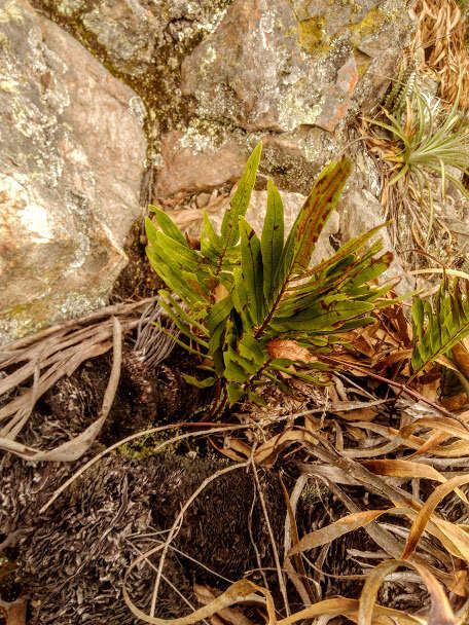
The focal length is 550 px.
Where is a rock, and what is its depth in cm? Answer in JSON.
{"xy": [197, 166], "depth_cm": 77.3}
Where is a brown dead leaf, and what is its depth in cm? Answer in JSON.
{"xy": [336, 529], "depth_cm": 51.5}
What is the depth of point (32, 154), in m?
0.585
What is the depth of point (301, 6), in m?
0.752
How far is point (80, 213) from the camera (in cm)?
62.8
